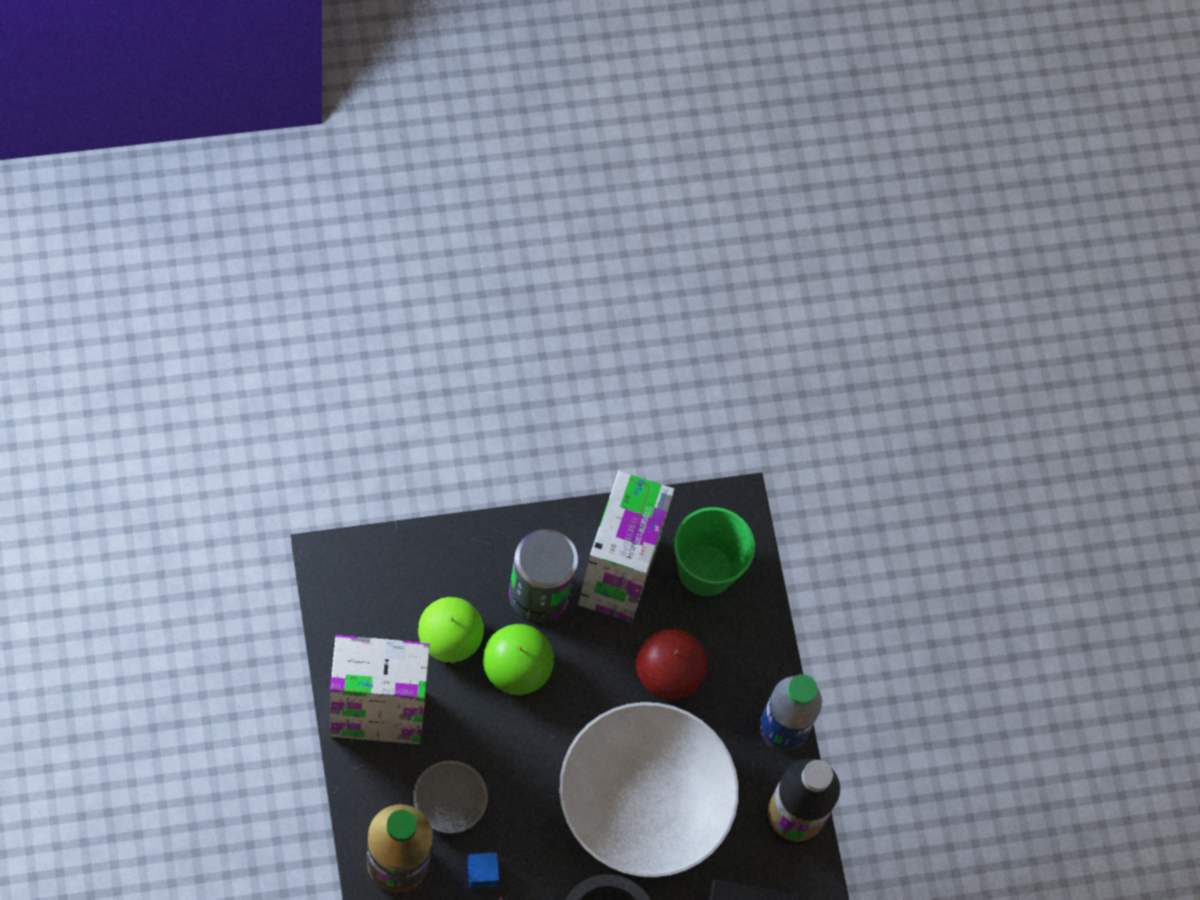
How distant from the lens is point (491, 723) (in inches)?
128.92

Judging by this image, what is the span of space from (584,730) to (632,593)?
0.503 feet

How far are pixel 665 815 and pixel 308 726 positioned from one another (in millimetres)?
874

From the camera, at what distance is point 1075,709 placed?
4096 mm

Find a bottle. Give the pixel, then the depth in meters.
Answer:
[790,713], 3.188 meters

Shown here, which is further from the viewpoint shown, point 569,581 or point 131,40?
point 131,40

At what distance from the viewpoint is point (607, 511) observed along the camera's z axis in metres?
3.20

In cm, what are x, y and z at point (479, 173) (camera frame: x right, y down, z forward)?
(-17.0, -39.0, 431.7)

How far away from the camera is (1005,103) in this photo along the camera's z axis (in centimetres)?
443.0

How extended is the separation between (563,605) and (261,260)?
1.12 meters

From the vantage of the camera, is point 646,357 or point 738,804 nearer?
point 738,804

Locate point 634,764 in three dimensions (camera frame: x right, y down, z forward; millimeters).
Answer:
(37, 336, 3267)

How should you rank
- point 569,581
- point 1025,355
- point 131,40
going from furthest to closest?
point 1025,355 > point 131,40 > point 569,581

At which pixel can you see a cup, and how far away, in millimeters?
[712,550], 3365 millimeters

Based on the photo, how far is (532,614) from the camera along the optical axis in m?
3.29

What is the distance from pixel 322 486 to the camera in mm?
4123

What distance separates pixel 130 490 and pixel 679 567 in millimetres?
1073

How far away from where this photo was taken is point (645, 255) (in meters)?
4.29

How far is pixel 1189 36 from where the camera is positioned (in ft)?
14.76
